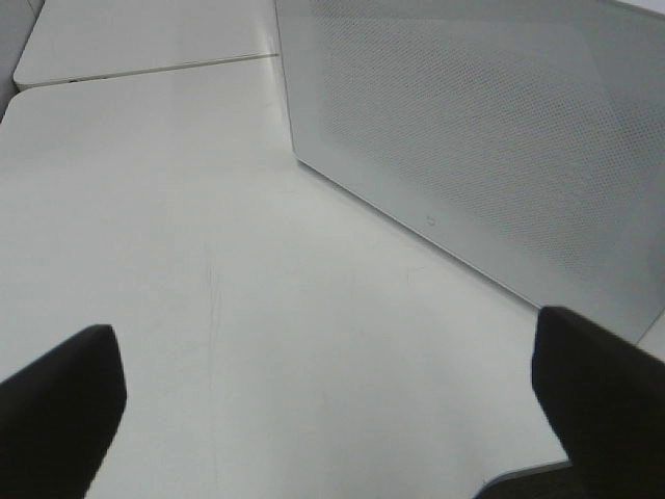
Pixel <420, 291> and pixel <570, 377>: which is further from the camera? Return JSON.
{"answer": "pixel <420, 291>"}
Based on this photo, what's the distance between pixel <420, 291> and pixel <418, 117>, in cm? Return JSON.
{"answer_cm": 14.9}
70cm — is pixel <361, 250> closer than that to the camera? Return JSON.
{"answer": true}
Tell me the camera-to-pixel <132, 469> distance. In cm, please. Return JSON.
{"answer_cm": 35.3}
